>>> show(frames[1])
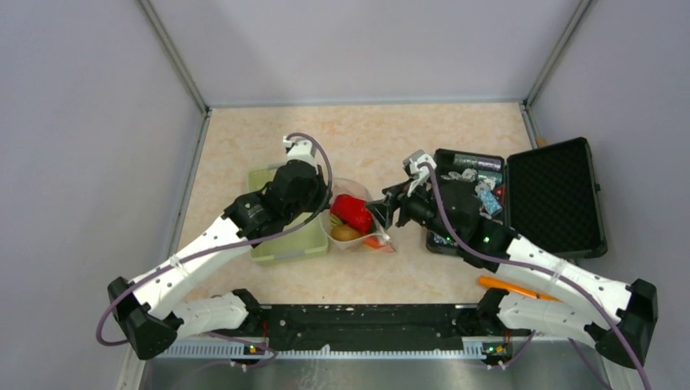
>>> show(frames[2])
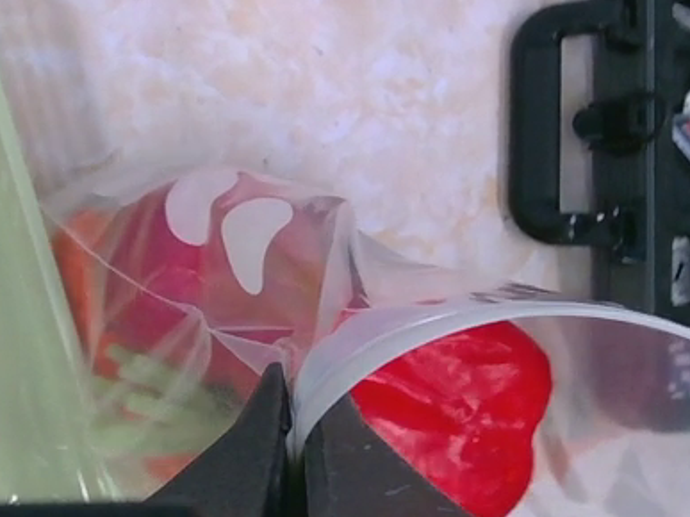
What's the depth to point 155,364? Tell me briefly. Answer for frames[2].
About 226 mm from the camera.
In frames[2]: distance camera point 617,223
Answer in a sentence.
Its depth is about 424 mm.
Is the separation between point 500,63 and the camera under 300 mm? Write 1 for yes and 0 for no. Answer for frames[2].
0
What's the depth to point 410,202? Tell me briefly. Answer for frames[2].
424 mm.
